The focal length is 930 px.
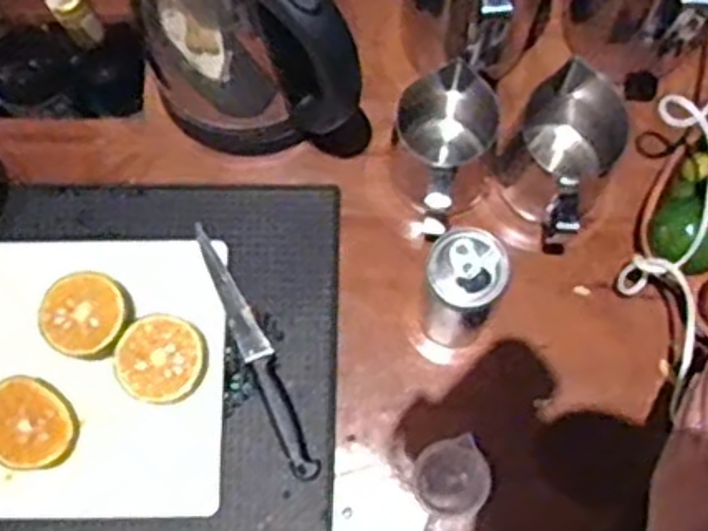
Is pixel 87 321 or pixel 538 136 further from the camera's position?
pixel 538 136

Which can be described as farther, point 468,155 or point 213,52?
point 468,155

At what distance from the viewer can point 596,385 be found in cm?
71.0

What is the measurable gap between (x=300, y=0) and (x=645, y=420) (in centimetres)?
40.0

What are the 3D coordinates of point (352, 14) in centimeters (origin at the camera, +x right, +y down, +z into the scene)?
(-0.1, -21.6, 79.7)

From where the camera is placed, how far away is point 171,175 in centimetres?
77.1

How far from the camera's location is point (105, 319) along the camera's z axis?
2.279ft

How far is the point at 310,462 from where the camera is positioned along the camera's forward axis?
0.699 m

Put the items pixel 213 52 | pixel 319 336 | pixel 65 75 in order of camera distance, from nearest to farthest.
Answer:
pixel 213 52
pixel 319 336
pixel 65 75

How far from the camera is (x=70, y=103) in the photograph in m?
0.834

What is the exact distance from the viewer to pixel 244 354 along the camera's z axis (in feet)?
2.351

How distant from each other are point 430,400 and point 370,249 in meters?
0.129

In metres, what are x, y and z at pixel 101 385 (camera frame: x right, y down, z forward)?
(-0.190, 0.091, 0.703)

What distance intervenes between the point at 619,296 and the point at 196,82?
367 millimetres

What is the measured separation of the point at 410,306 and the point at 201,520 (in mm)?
225

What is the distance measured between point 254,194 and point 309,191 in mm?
45

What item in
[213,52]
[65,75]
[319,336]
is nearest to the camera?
[213,52]

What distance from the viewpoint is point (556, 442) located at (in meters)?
0.705

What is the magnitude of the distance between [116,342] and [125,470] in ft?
0.310

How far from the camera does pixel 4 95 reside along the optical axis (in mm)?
833

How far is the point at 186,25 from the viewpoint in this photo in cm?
64.0

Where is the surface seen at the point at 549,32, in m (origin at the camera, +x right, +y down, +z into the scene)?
(0.169, -0.201, 0.796)
